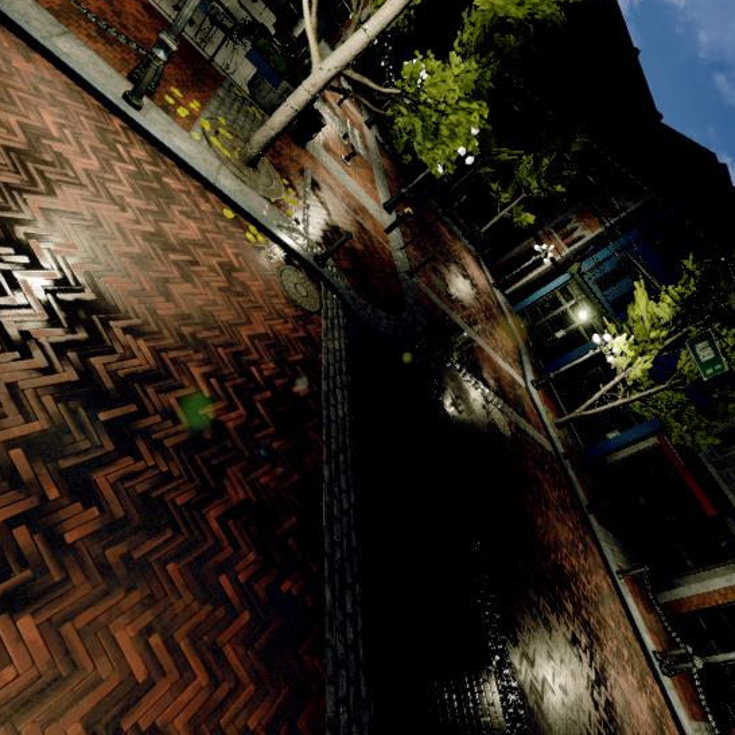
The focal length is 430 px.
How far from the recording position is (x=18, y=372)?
3297 millimetres

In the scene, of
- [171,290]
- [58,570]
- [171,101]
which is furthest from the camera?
[171,101]

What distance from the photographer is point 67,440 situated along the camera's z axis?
331 centimetres

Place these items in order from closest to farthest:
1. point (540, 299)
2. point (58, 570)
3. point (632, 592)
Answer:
point (58, 570)
point (632, 592)
point (540, 299)

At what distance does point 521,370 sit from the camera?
18.7 meters

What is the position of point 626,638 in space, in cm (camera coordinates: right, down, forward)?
(642, 671, 1074)

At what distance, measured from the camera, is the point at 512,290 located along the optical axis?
27.1 m

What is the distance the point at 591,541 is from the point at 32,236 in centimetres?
1474

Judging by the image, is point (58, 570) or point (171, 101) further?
point (171, 101)

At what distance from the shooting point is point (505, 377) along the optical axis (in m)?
15.7

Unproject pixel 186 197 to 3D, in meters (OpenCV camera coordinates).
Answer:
(-2.66, -2.51, 6.29)

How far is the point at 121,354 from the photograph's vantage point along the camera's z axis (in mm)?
4076

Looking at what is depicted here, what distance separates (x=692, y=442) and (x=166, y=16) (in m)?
18.9

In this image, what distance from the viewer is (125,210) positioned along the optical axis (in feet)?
16.9

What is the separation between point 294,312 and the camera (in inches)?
271

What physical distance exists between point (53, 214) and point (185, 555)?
3612mm

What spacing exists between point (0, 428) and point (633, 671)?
12.9 meters

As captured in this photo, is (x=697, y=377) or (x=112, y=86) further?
(x=697, y=377)

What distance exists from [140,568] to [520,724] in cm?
551

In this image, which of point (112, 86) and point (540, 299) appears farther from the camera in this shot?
point (540, 299)

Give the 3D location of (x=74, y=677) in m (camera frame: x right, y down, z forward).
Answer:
(-1.81, 1.91, 2.63)

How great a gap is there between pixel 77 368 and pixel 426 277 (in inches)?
479

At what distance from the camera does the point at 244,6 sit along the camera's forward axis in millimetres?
11234
